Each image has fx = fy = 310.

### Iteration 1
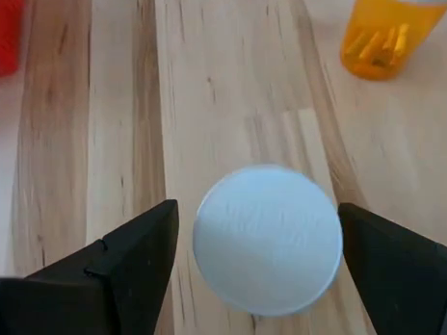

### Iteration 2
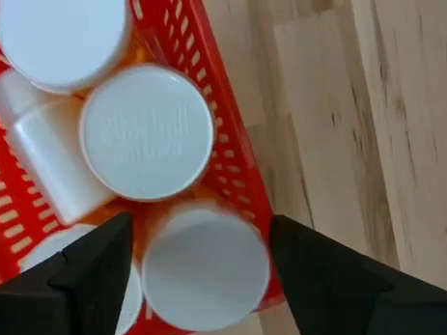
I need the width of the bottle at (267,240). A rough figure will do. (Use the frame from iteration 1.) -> I'd put it at 4 cm.
